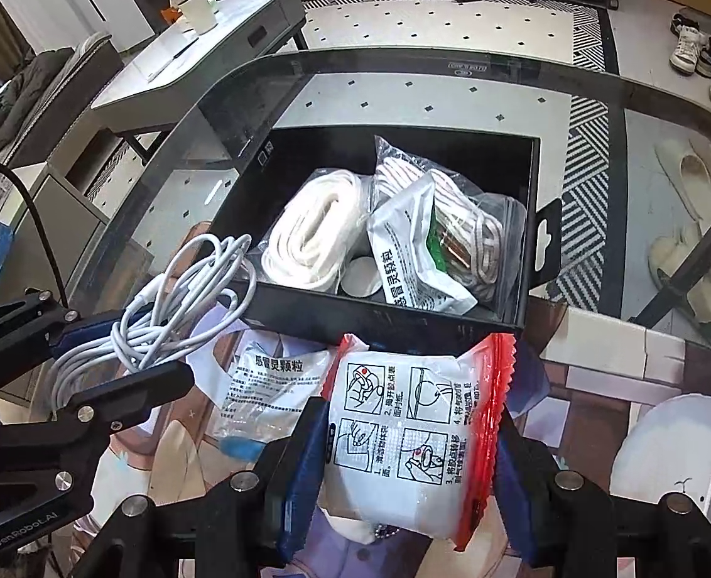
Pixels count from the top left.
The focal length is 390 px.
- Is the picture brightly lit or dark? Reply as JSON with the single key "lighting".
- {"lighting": "bright"}
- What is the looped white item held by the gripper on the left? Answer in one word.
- Cable
- What's the straight distance from the spot located at 312,230 over to the black box located at 424,318?
- It comes to 10.3 cm.
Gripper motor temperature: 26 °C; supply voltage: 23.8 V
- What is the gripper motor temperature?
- The gripper motor temperature is 26 °C.
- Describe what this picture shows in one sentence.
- Two black robot grippers hold a coiled white cable and a white packet with red ends over a glass table, where an open black box holds more bagged cables and a packet.
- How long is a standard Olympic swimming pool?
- A standard Olympic swimming pool is 50 metres long.
- Distance from camera to the black box located at 424,318: does it exceed 7 cm?
- yes
- Give the depth of the spot located at 312,230 relative to the camera.
- I'd estimate 23.1 cm.
